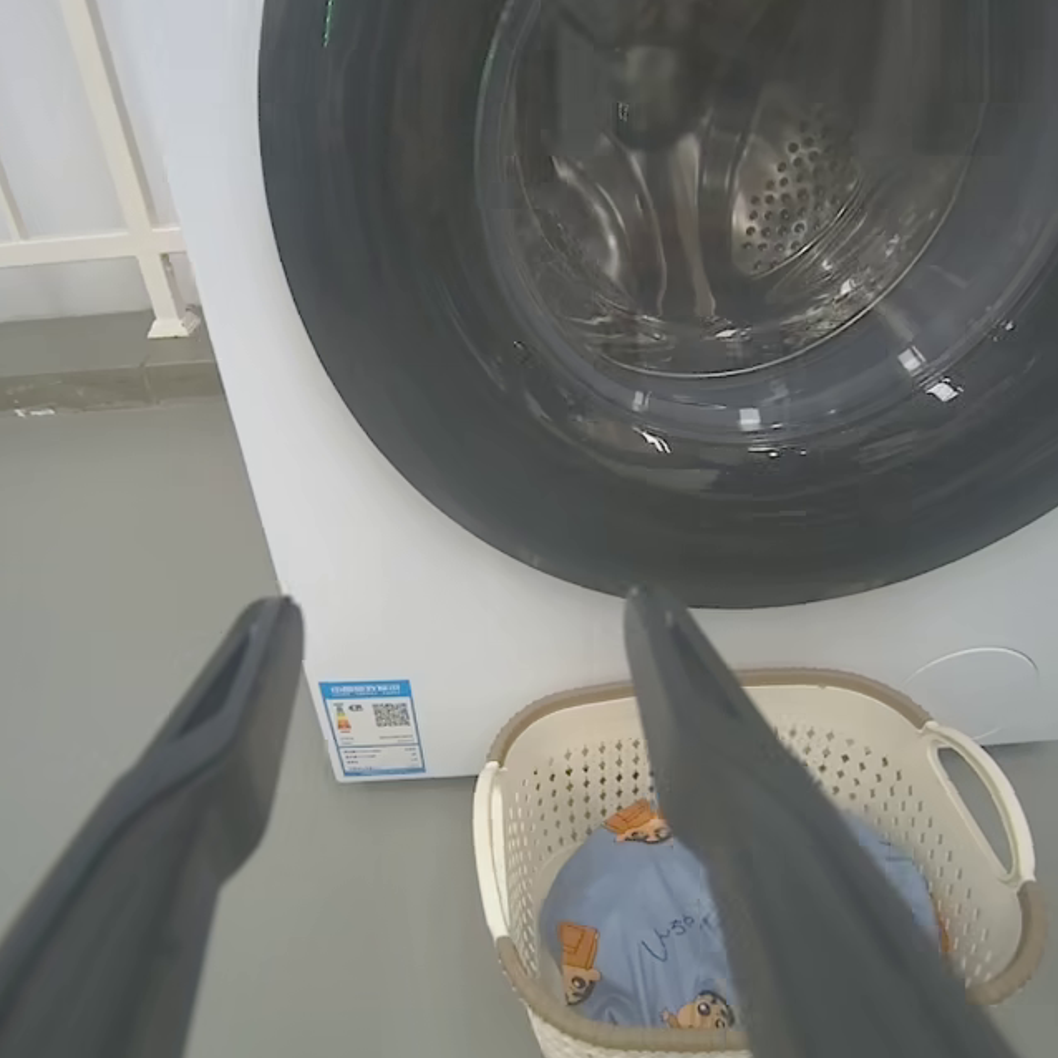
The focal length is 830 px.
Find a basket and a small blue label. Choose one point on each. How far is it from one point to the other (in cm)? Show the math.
Basket: pixel (564, 775), depth ≈ 57.4 cm
Small blue label: pixel (373, 725), depth ≈ 61.3 cm
Difference across the image ≈ 13.8 cm
Depth difference = 61.3 - 57.4 = 3.9 cm
Total distance = √(difference across the image² + depth difference²) = √(13.8² + 3.9²) = 14.3 cm
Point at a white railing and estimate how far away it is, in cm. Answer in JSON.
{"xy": [136, 241], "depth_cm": 116.8}
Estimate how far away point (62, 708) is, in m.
0.761
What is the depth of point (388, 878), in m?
0.601
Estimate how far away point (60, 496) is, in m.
1.065
